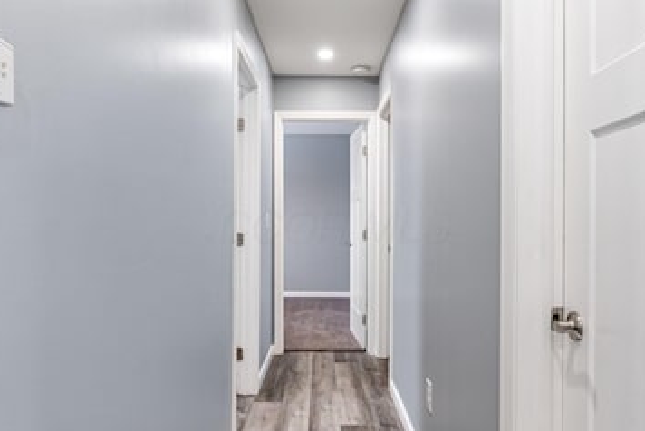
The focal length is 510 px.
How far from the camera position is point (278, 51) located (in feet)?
12.1

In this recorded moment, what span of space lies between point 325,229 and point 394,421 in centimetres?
474

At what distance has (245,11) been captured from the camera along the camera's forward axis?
2.89 meters

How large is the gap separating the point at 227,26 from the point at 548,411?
205 cm

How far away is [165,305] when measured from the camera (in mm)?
1464

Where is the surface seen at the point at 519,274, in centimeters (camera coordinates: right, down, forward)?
(44, 13, 113)

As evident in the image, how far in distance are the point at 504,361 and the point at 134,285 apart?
2.97 feet

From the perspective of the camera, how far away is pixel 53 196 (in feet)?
2.92

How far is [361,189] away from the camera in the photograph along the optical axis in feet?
15.3

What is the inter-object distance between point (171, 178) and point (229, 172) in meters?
0.88

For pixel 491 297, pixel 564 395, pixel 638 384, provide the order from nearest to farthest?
pixel 638 384
pixel 564 395
pixel 491 297

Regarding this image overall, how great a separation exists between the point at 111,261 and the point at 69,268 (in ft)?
0.56

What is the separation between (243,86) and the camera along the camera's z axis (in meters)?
3.29

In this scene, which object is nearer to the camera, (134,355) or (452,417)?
(134,355)

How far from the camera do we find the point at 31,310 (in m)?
0.82

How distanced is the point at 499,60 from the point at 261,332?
110 inches

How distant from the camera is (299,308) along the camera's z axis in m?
6.47

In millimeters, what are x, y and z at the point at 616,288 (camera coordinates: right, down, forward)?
(543, 136, 914)

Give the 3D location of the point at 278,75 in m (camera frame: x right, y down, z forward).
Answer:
(-0.36, -1.17, 4.25)

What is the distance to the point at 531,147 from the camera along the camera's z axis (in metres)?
1.13

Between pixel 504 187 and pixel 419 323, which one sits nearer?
pixel 504 187

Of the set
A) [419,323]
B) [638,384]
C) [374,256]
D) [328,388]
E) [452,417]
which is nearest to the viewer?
[638,384]

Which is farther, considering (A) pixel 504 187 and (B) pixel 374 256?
(B) pixel 374 256
